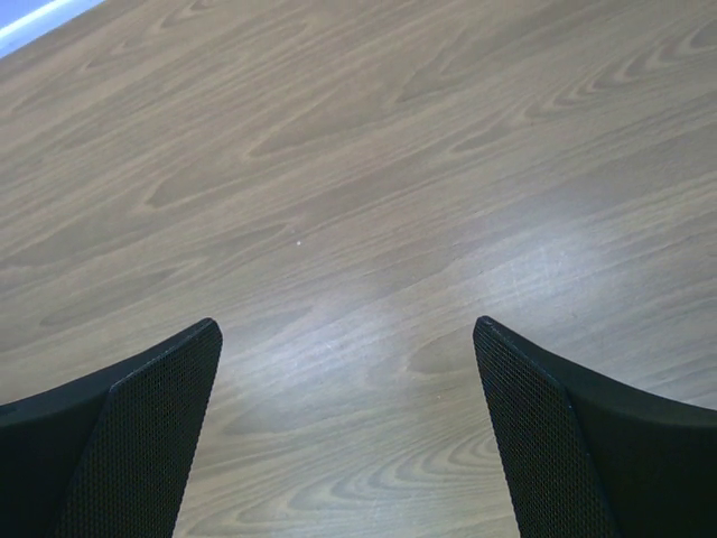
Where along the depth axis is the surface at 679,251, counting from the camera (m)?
0.287m
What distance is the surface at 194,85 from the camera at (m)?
0.407m
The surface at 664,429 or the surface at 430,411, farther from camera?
The surface at 430,411
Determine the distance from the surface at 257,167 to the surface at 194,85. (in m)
0.111m
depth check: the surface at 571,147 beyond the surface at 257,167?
Nope
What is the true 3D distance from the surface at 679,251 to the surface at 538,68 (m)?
0.165m
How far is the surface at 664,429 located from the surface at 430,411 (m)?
0.266m
